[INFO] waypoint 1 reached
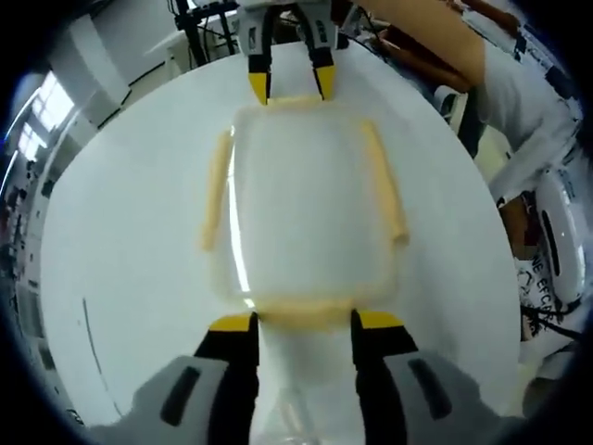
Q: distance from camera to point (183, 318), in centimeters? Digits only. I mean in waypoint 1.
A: 12.5
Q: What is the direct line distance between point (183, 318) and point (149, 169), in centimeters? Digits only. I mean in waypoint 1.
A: 18.4
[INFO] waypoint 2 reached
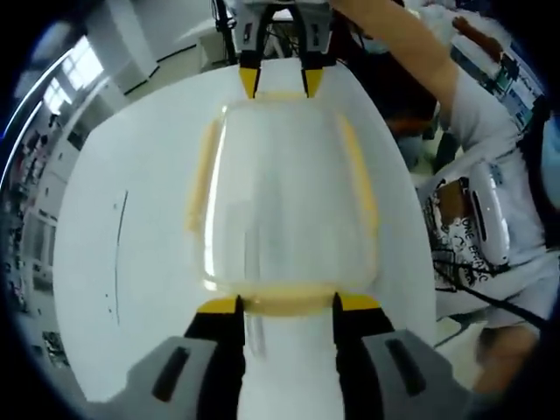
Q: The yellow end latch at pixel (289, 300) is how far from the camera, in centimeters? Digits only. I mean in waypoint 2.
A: 10.8
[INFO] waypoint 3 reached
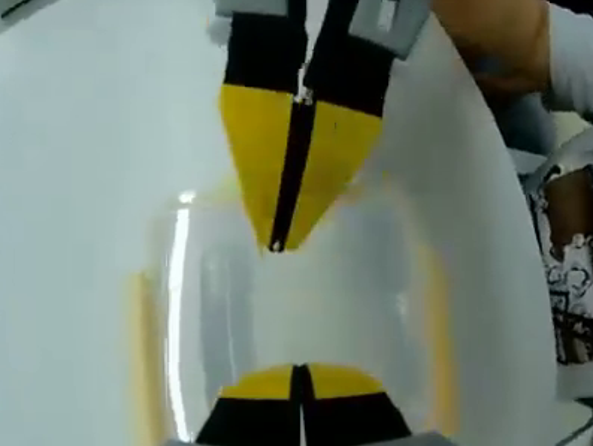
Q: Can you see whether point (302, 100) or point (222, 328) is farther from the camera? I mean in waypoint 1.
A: point (302, 100)
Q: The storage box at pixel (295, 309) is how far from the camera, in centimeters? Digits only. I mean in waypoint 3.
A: 20.6
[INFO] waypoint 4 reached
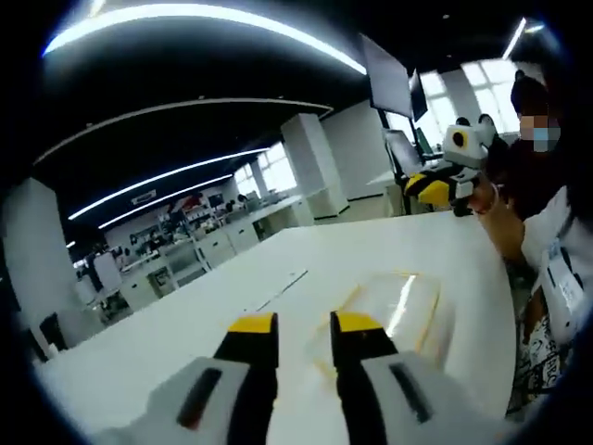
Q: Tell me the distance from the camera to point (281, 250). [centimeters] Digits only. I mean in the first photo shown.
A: 14.2
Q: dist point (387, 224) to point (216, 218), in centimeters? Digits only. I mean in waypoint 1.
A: 14.0
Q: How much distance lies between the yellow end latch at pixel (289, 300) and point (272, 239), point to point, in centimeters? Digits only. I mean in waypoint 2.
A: 8.6
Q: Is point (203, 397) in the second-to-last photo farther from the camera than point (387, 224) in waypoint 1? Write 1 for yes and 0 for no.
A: 1
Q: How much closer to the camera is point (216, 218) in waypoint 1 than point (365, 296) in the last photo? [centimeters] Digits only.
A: 23.6
